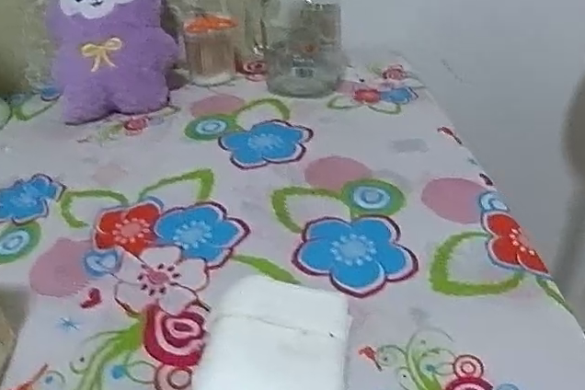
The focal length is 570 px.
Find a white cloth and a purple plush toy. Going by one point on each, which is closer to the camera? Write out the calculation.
White cloth: pixel (271, 365), depth ≈ 27.0 cm
Purple plush toy: pixel (112, 50), depth ≈ 54.9 cm
Compare the depths: 27.0 < 54.9
Answer: white cloth
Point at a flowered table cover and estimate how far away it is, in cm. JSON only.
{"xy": [108, 228], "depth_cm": 41.8}
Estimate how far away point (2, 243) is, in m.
0.415
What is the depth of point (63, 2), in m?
0.551
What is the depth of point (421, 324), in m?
0.320
